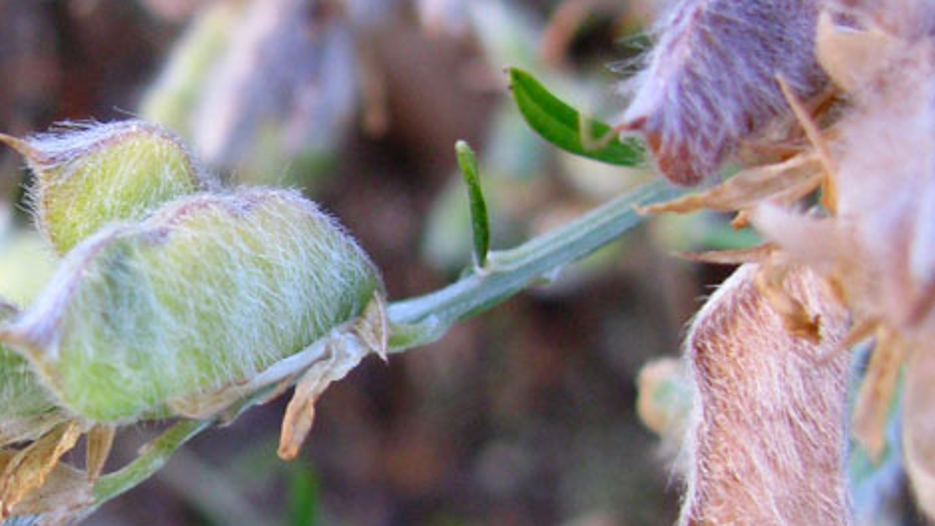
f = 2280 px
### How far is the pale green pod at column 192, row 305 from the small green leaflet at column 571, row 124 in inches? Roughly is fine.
1 inch

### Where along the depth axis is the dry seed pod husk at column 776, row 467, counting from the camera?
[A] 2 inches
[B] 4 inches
B

